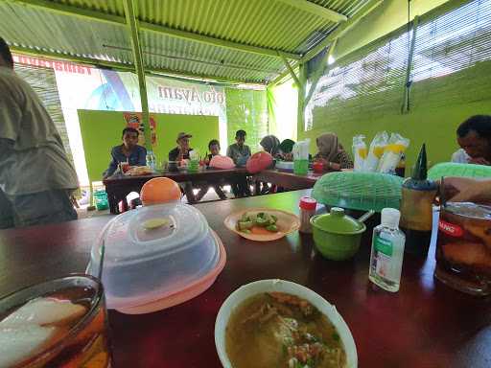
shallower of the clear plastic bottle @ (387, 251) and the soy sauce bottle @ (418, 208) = The clear plastic bottle
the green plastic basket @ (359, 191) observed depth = 54.0 centimetres
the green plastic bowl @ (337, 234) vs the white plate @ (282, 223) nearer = The green plastic bowl
